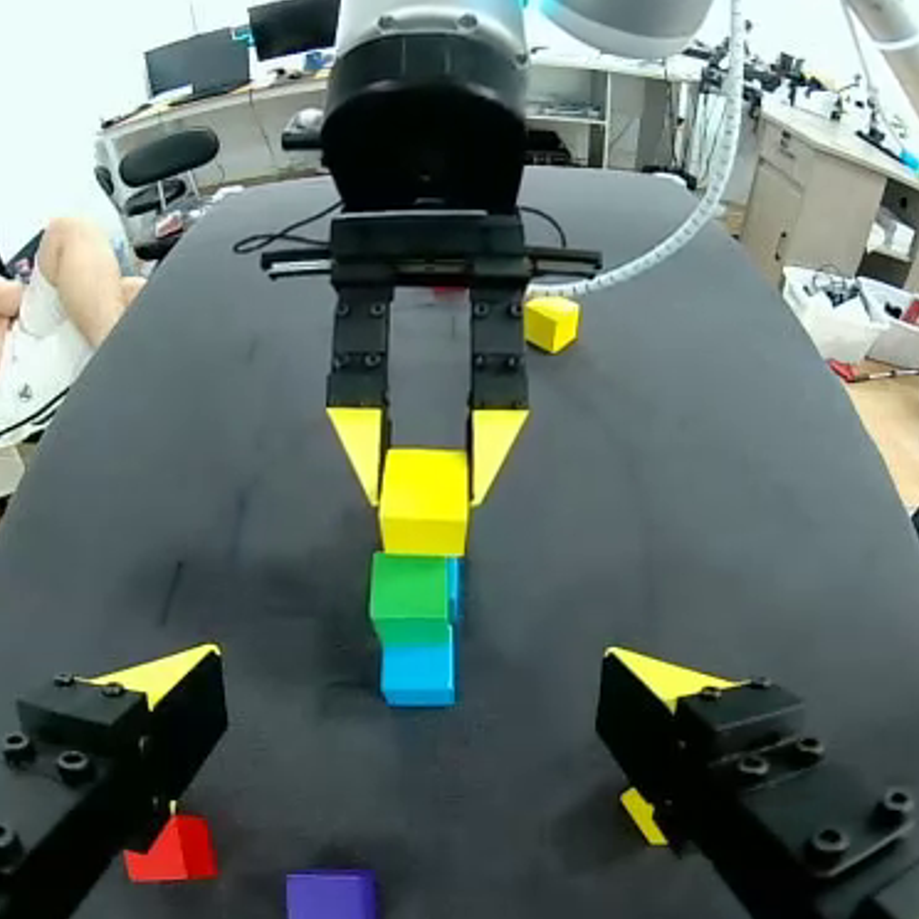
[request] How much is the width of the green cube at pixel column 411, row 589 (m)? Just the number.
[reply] 0.031
